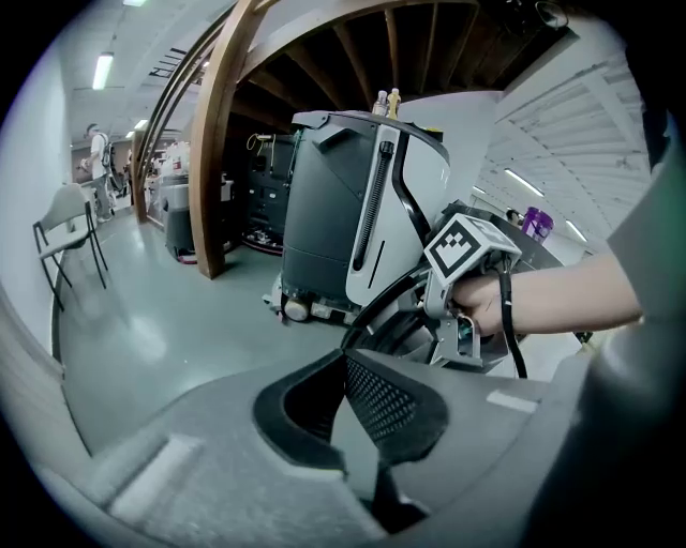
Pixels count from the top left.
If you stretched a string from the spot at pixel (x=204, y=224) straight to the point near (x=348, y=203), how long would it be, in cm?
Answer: 89.4 cm
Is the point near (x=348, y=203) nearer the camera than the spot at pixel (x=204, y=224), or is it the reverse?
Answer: the point near (x=348, y=203)
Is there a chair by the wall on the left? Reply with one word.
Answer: Yes
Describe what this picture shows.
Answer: A fisheye view of an indoor workspace shows a large grey and white machine near wooden beams, with black gripper jaws in front and a hand holding a device on the right.
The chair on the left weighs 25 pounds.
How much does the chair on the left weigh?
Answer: The chair on the left weighs 25 pounds.
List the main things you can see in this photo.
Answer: Chair, large grey machine, wooden beams, bottles, arm, gripper, person
